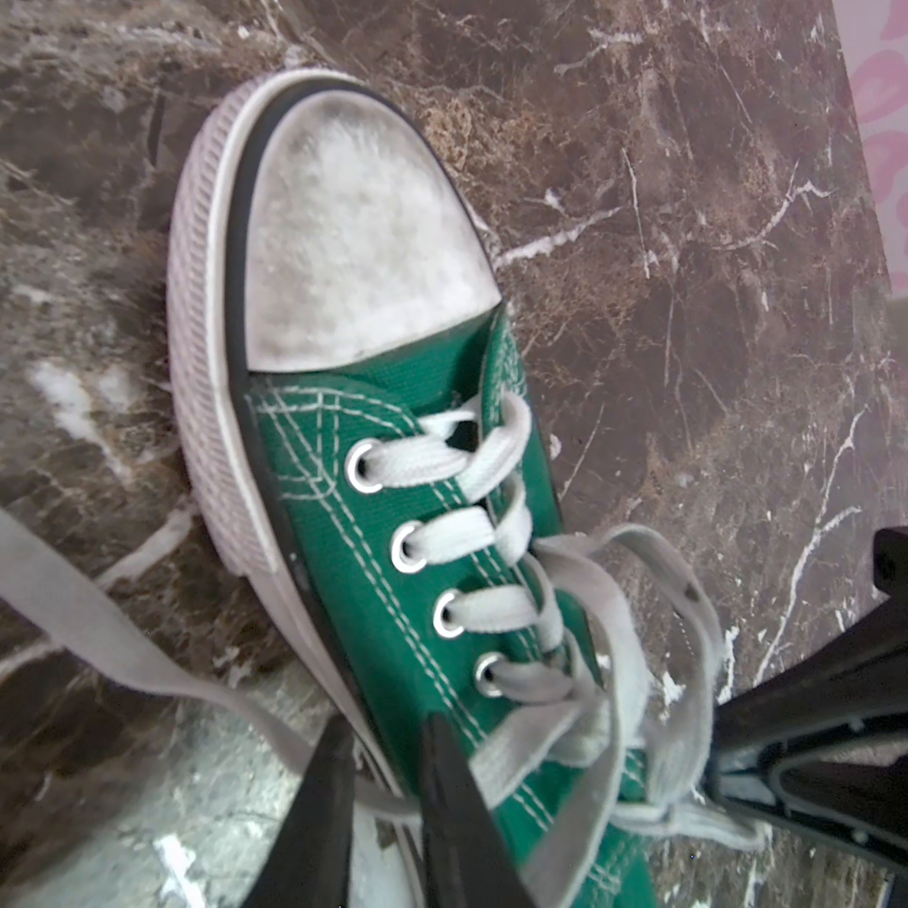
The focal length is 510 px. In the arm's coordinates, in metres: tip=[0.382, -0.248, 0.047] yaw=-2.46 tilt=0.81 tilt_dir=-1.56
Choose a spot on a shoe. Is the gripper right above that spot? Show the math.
Shoe: at (366, 457)
Where the gripper would land: (292, 692)
Error right in the image ≈ -0.004 m
Error up in the image ≈ 0.049 m
Image right, in the arm's axes = (cos(yaw), sin(yaw)) = (cos(-2.46), sin(-2.46)) = (-0.777, -0.630)
Image up, in the arm's axes = (-sin(yaw), cos(yaw)) = (0.630, -0.777)
Move = error right * image right + error up * image up = -0.004 * (-0.777, -0.630) + 0.049 * (0.630, -0.777) = (0.034, -0.036) m
New position = tip + move = (0.382, -0.248) + (0.034, -0.036) = (0.416, -0.284) m
Length of the move = sqrt(0.034^2 + (-0.036)^2) = 0.050 m
Lined up (within 0.02 m)? 0.050 >= 0.02, so no
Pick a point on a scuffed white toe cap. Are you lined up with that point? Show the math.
Scuffed white toe cap: at (366, 256)
Where the gripper would land: (292, 692)
Error right in the image ≈ -0.006 m (measured parallel to the ground, though from here the point appears right of the landing spot)
Error up in the image ≈ 0.085 m
Image right, in the arm's axes = (cos(yaw), sin(yaw)) = (cos(-2.46), sin(-2.46)) = (-0.777, -0.630)
Image up, in the arm's axes = (-sin(yaw), cos(yaw)) = (0.630, -0.777)
Move = error right * image right + error up * image up = -0.006 * (-0.777, -0.630) + 0.085 * (0.630, -0.777) = (0.058, -0.062) m
New position = tip + move = (0.382, -0.248) + (0.058, -0.062) = (0.440, -0.310) m
Length of the move = sqrt(0.058^2 + (-0.062)^2) = 0.085 m
Lined up (within 0.02 m)? 0.085 >= 0.02, so no
